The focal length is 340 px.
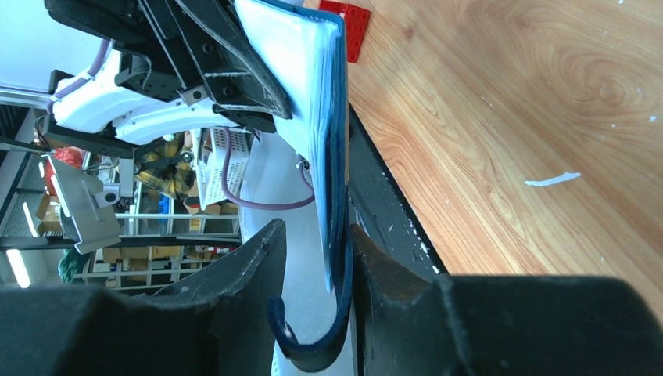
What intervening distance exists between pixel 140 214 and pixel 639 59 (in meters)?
4.54

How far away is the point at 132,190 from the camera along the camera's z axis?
846 millimetres

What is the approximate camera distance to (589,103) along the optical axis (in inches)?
7.57

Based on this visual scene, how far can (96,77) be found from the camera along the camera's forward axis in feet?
1.25

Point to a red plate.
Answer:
[348, 23]

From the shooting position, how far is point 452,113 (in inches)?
11.21

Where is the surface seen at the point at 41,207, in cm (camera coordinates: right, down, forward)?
(-335.1, 25.4, 387.2)

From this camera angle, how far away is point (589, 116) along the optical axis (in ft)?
0.63

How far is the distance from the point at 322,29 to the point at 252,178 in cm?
78.2

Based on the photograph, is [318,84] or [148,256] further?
[148,256]

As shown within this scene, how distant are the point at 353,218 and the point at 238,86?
0.23 metres

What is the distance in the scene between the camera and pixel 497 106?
0.25 m

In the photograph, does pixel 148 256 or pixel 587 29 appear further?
pixel 148 256

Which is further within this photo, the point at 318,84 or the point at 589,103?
the point at 589,103

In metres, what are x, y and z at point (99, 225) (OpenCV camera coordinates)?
(-0.516, 0.090, 0.751)

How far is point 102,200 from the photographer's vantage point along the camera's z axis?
0.81m

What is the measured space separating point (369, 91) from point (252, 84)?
222mm

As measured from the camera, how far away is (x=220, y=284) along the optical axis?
78 mm
